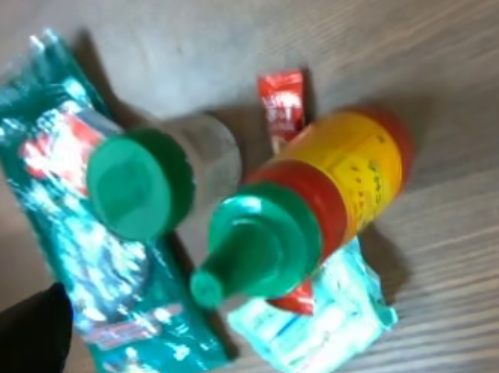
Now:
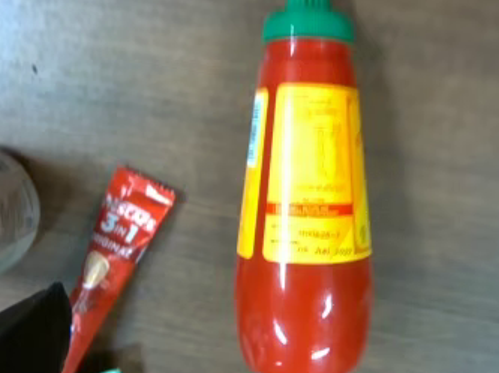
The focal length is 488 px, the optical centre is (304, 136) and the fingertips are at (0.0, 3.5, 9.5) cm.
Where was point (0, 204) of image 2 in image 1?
[199, 134]
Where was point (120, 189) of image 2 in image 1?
[267, 90]
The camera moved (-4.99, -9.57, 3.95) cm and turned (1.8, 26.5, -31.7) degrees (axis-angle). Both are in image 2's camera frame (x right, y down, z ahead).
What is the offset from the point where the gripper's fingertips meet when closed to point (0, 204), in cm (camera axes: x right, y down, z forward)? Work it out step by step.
Match in image 1: (199, 134)
Lens distortion: small
Without the rotation = (199, 134) rotated by (-1.8, -26.5, 31.7) degrees = (-53, 11)
Disparity in y = 11 - 204 = -193 px
Pixels from centre = 11 - 136 = -125 px
Depth = (focal length · move down - pixels from centre · move ahead) / disparity = (488 · (-9.57) - (-125) · 3.95) / (-193) = (-4670.16 - (-493.75)) / (-193) = -4176.41 / (-193) = 21.6 cm
Right of the camera = (x - centre x) · depth / focal length = (0 - 304) · 21.6 / 488 = -13.5 cm
Down from the camera = (y - centre y) · depth / focal length = (204 - 136) · 21.6 / 488 = 3.0 cm
Offset = (right, down, depth) - fingertips = (-13.5, 3.0, 21.6) - (0.0, 3.5, 9.5) = (-13.5, -0.5, 12.1) cm
Between the fingers? no
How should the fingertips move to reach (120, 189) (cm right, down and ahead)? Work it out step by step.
Match in image 1: (267, 90)
Lens distortion: small
Without the rotation = (267, 90) rotated by (-1.8, -26.5, 31.7) degrees = (59, 18)
Disparity in y = 18 - 189 = -171 px
Pixels from centre = 18 - 136 = -118 px
Depth = (focal length · move down - pixels from centre · move ahead) / disparity = (488 · (-9.57) - (-118) · 3.95) / (-171) = (-4670.16 - (-466.1)) / (-171) = -4204.06 / (-171) = 24.6 cm
Right of the camera = (x - centre x) · depth / focal length = (120 - 304) · 24.6 / 488 = -9.3 cm
Down from the camera = (y - centre y) · depth / focal length = (189 - 136) · 24.6 / 488 = 2.7 cm
Offset = (right, down, depth) - fingertips = (-9.3, 2.7, 24.6) - (0.0, 3.5, 9.5) = (-9.3, -0.8, 15.1) cm
Between the fingers? no
